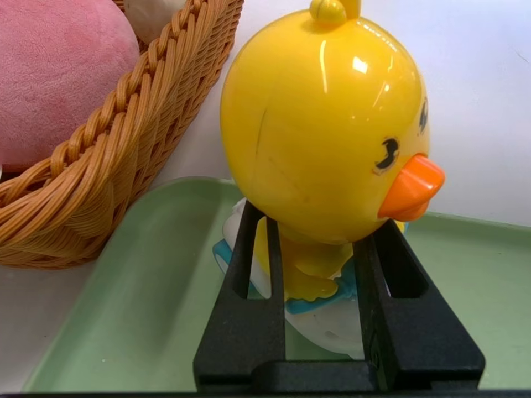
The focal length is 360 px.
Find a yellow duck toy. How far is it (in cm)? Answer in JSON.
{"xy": [336, 173], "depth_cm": 9.1}
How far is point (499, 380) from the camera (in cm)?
14.6
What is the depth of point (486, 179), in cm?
21.6
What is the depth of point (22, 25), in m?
0.151
